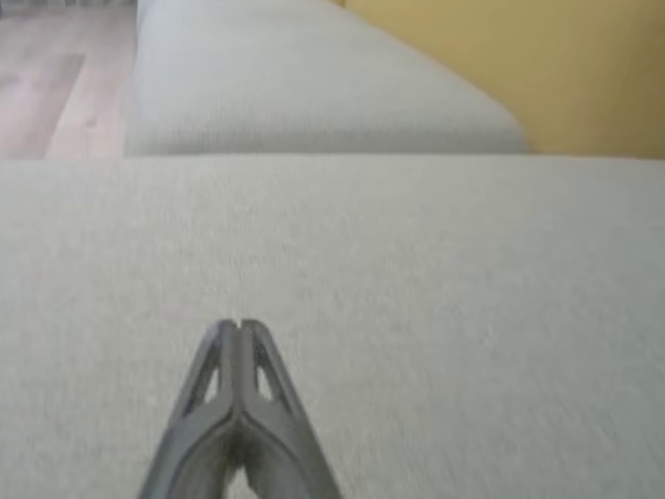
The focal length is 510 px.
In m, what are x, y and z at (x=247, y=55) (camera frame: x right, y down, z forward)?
(-0.136, -0.307, 0.825)

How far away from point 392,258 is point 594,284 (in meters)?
0.124

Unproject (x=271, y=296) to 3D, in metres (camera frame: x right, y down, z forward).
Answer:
(-0.035, 0.027, 0.294)

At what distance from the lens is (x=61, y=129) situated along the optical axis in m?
1.419

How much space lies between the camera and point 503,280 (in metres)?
0.337

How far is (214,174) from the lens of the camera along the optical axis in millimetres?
432

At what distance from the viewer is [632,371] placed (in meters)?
0.289

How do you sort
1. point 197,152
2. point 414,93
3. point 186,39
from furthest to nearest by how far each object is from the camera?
point 186,39 > point 414,93 > point 197,152

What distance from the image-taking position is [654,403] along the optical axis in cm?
27.4

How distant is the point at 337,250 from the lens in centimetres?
34.2

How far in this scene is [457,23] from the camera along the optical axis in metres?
1.036

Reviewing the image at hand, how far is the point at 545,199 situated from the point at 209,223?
0.270 m

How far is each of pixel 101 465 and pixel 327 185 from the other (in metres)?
0.290

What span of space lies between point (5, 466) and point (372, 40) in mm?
1012

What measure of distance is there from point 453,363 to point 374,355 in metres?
0.040

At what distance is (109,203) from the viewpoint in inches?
14.49

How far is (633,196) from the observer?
478 mm

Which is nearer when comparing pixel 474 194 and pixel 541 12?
pixel 474 194

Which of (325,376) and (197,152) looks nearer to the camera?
(325,376)

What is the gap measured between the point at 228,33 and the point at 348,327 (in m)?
0.817

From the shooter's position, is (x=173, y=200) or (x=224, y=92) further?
(x=224, y=92)

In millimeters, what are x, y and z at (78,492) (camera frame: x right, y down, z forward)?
(-100, 97, 183)

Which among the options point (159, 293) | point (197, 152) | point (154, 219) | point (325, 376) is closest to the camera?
point (325, 376)
